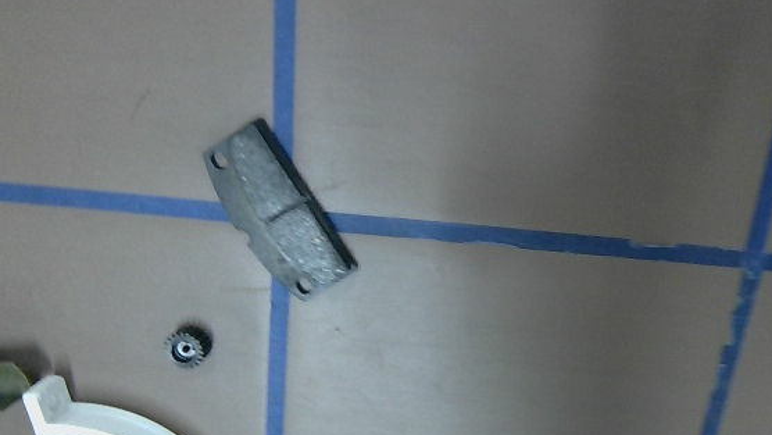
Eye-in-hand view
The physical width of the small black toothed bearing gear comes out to 0.9 in.
